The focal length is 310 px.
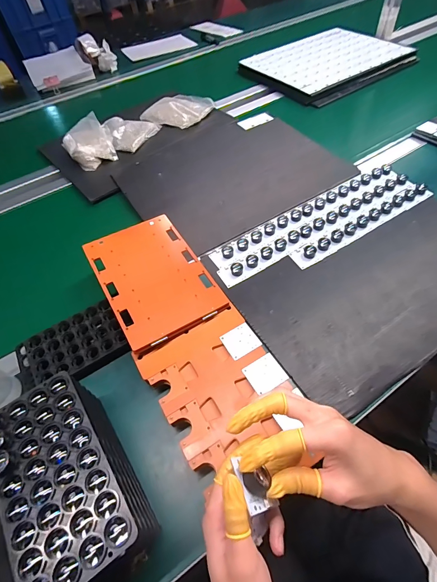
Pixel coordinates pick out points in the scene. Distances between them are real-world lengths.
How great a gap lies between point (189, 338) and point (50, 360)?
21.3 centimetres

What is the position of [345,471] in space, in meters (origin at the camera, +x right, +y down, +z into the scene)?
(0.104, 0.148, 0.255)

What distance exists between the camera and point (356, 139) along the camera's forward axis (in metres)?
1.40

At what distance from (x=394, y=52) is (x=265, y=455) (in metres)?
1.30

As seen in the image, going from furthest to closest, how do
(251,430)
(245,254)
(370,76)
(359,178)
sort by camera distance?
(370,76) > (359,178) > (245,254) > (251,430)

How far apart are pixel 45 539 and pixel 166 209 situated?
1.879 ft

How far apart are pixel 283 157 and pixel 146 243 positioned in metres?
0.39

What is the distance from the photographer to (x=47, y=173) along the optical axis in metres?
0.81

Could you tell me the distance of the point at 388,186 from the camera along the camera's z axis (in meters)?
0.66

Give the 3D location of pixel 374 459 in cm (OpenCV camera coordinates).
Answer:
(13.1, 14.2, 26.1)

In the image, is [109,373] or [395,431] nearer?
[109,373]

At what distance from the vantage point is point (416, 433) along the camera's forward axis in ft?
2.77

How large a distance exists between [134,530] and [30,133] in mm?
1348

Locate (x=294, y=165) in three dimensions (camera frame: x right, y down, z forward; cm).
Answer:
(17.3, -28.6, 70.7)

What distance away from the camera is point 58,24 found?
1.91 meters

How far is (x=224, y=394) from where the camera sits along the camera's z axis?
41.3 centimetres

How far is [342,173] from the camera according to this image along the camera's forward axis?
2.287ft

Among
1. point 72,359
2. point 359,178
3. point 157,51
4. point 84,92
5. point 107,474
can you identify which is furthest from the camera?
point 157,51

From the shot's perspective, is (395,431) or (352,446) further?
(395,431)

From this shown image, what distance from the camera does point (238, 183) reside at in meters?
0.70

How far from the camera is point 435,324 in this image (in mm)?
484

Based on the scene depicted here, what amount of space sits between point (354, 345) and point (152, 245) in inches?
14.43
